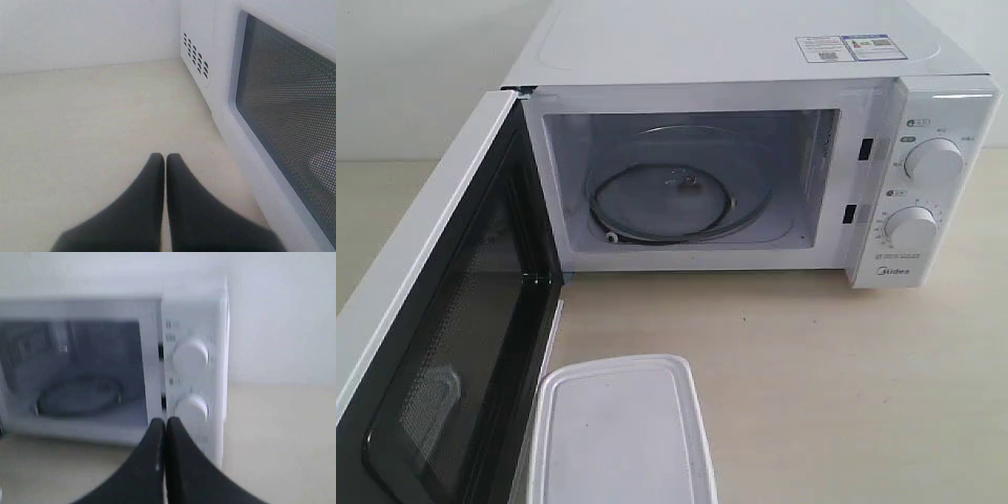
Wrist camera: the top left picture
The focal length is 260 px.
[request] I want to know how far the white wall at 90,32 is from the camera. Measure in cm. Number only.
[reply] 59.5
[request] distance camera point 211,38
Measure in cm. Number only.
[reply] 39.6
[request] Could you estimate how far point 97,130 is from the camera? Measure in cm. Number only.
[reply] 44.0
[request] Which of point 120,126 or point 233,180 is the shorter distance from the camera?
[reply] point 233,180
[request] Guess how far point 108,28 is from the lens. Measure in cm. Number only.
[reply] 59.6
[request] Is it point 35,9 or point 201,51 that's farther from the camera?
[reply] point 35,9
